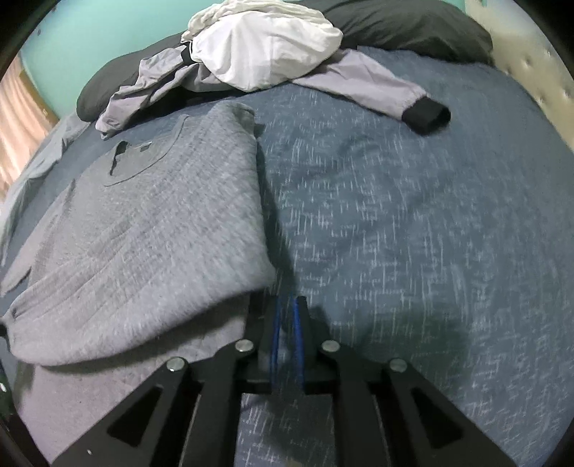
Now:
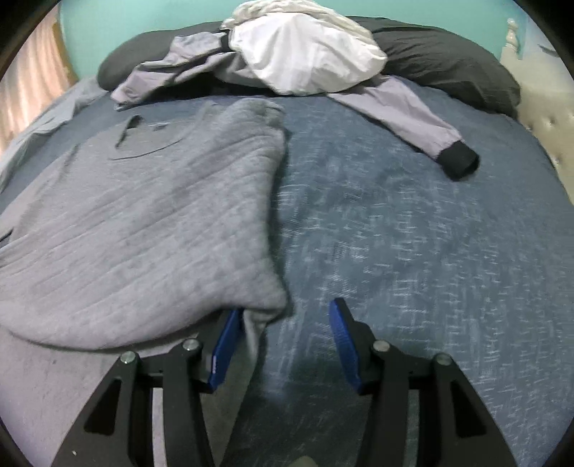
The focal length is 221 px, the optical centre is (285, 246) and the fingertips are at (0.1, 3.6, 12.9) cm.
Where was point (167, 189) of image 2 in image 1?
[158, 202]
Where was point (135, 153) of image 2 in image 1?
[127, 176]
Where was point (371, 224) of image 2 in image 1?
[336, 192]
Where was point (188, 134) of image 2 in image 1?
[170, 148]
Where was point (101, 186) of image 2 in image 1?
[103, 211]
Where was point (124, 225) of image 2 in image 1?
[129, 241]
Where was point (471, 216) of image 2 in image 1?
[442, 166]
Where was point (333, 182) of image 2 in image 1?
[296, 163]
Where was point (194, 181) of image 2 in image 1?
[180, 190]
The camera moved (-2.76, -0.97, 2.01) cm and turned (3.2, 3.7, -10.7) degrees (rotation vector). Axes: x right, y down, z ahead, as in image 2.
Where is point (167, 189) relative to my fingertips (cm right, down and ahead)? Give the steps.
In image 1: (158, 202)
Lens distortion: too large to triangulate
Estimated depth ≈ 15.3 cm
Right of the camera ≈ -9.4 cm
Down from the camera ≈ -4.5 cm
From the fingertips = (right, down, depth) - fingertips = (-9.4, -4.5, 15.3) - (0.1, 3.6, 12.9) = (-9.5, -8.1, 2.4) cm
If I closed now, would that point be between the fingertips? no
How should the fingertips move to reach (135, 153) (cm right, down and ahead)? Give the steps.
In image 1: (127, 176)
Lens distortion: too large to triangulate
Estimated depth ≈ 20.1 cm
Right of the camera ≈ -18.0 cm
Down from the camera ≈ -11.1 cm
From the fingertips = (right, down, depth) - fingertips = (-18.0, -11.1, 20.1) - (0.1, 3.6, 12.9) = (-18.1, -14.7, 7.2) cm
If I closed now, would that point be between the fingertips? no
